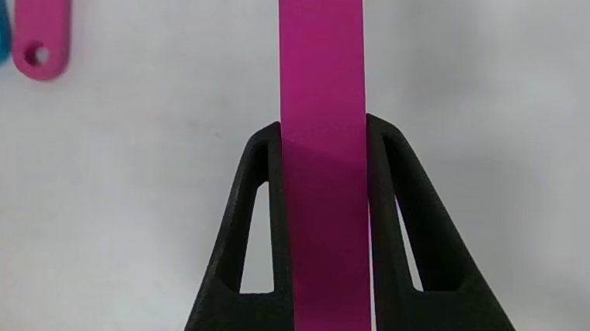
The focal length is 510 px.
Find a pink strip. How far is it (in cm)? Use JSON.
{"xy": [323, 106], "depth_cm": 11.8}
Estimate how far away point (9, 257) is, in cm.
17.9
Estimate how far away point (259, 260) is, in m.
0.173
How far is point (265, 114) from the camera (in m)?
0.177
